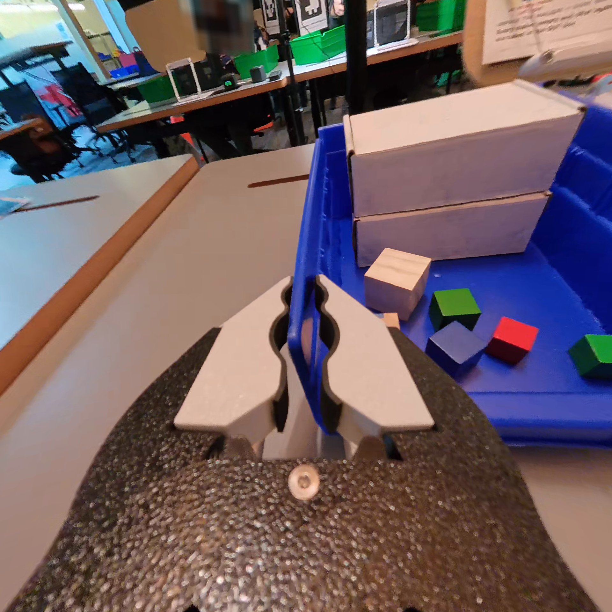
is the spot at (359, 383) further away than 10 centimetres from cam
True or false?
false

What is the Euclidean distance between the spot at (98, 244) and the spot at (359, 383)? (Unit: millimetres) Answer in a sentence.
The segment joining the spot at (98, 244) and the spot at (359, 383) has a length of 457 millimetres.

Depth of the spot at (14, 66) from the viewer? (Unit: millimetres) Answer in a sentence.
Measured from the camera, the spot at (14, 66) is 3574 millimetres away.

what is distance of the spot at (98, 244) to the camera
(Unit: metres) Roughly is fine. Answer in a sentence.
The range from the camera to the spot at (98, 244) is 0.38 metres.

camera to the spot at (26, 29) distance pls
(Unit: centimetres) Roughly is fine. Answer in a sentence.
Measured from the camera, the spot at (26, 29) is 421 centimetres away.

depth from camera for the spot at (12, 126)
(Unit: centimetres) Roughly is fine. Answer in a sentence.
In camera coordinates, the spot at (12, 126) has a depth of 216 centimetres.

